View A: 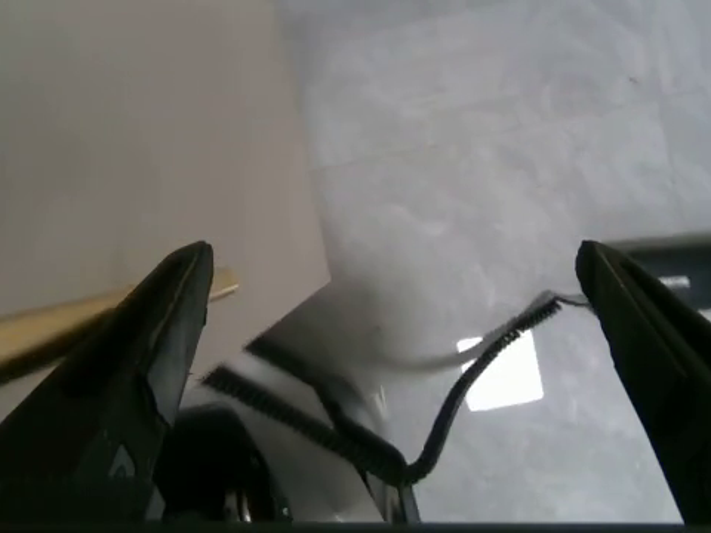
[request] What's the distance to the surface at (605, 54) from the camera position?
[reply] Looking through the camera, the surface at (605, 54) is about 709 millimetres away.
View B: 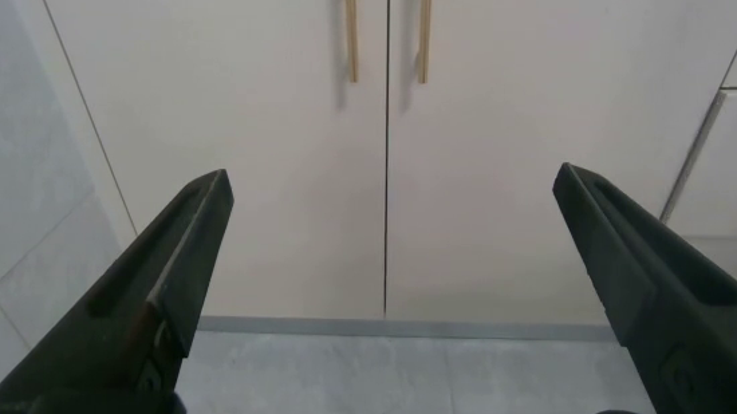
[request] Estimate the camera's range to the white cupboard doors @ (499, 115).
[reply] Looking through the camera, the white cupboard doors @ (499, 115) are about 555 millimetres away.
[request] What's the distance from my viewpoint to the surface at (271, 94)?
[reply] Relative to the camera, the surface at (271, 94) sits at a depth of 546 millimetres.
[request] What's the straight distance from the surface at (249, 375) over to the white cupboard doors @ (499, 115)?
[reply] The distance of the surface at (249, 375) from the white cupboard doors @ (499, 115) is about 629 millimetres.
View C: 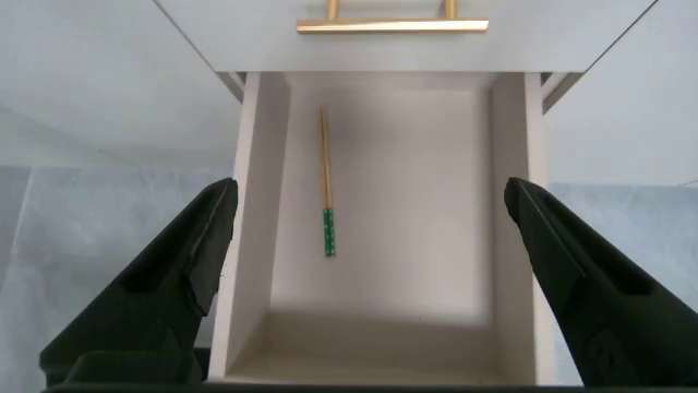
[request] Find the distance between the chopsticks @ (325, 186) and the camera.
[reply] The range from the camera to the chopsticks @ (325, 186) is 553 millimetres.
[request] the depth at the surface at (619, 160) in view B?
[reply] The scene depth at the surface at (619, 160) in view B is 586 millimetres.
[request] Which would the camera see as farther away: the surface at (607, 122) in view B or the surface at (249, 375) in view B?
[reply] Between the surface at (607, 122) in view B and the surface at (249, 375) in view B, the one lying at greater depth is the surface at (249, 375) in view B.
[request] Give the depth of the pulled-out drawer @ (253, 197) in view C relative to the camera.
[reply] From where the picture was taken, the pulled-out drawer @ (253, 197) in view C is about 457 millimetres away.
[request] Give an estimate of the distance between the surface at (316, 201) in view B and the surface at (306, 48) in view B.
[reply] distance from the surface at (316, 201) in view B to the surface at (306, 48) in view B is roughly 220 millimetres
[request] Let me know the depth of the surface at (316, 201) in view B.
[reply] The distance between the lens and the surface at (316, 201) in view B is 641 millimetres.
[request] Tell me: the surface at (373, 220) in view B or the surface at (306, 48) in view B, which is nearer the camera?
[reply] In the depth comparison of the surface at (373, 220) in view B and the surface at (306, 48) in view B, the closer one is the surface at (306, 48) in view B.
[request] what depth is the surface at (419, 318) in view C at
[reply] The depth of the surface at (419, 318) in view C is 495 millimetres.
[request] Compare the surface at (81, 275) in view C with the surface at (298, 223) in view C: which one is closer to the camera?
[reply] Measured from the camera, the closer of the surface at (81, 275) in view C and the surface at (298, 223) in view C is the surface at (298, 223) in view C.
